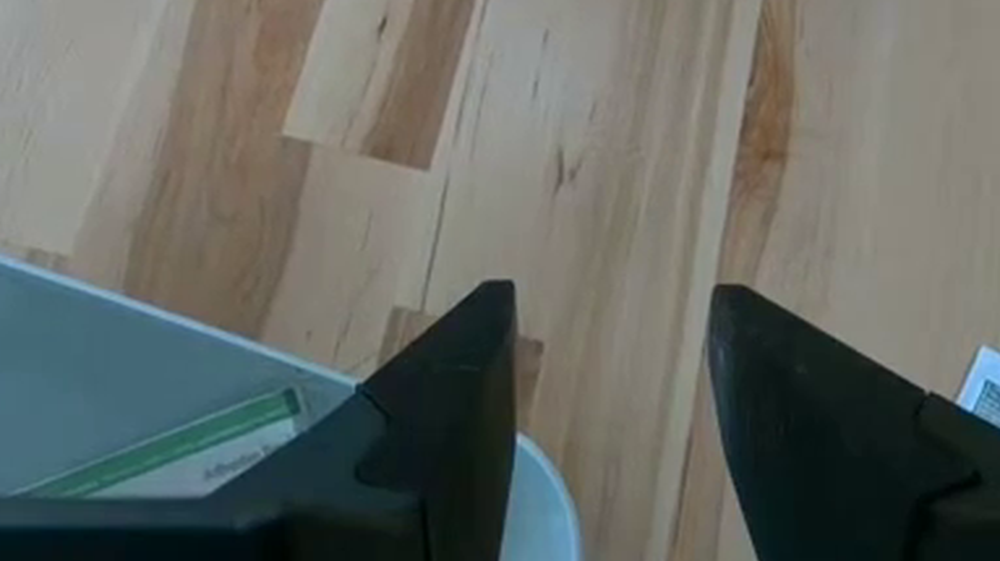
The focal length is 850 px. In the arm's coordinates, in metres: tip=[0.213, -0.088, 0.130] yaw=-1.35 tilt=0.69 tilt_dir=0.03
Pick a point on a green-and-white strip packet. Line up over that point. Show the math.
Green-and-white strip packet: at (181, 463)
Where the gripper would land: (514, 405)
Gap right in the image ≈ -0.086 m
Gap up in the image ≈ -0.015 m
Image right, in the arm's axes = (cos(yaw), sin(yaw)) = (cos(-1.35), sin(-1.35)) = (0.219, -0.976)
Image up, in the arm's axes = (-sin(yaw), cos(yaw)) = (0.976, 0.219)
Move = gap right × image right + gap up × image up = -0.086 × (0.219, -0.976) + (-0.015) × (0.976, 0.219) = (-0.033, 0.081) m
Goal = tip + move = (0.213, -0.088) + (-0.033, 0.081) = (0.180, -0.007) m
Distance to move = √((-0.033)² + 0.081²) = 0.087 m
Lined up before the move (within 0.02 m)? 0.087 ≥ 0.02, so no
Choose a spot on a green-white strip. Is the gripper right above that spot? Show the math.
Green-white strip: at (272, 408)
Where the gripper would land: (514, 405)
Gap right in the image ≈ -0.064 m
Gap up in the image ≈ -0.002 m
Image right, in the arm's axes = (cos(yaw), sin(yaw)) = (cos(-1.35), sin(-1.35)) = (0.219, -0.976)
Image up, in the arm's axes = (-sin(yaw), cos(yaw)) = (0.976, 0.219)
Move = gap right × image right + gap up × image up = -0.064 × (0.219, -0.976) + (-0.002) × (0.976, 0.219) = (-0.016, 0.062) m
Goal = tip + move = (0.213, -0.088) + (-0.016, 0.062) = (0.197, -0.026) m
Distance to move = √((-0.016)² + 0.062²) = 0.064 m
Lined up (within 0.02 m)? 0.064 ≥ 0.02, so no
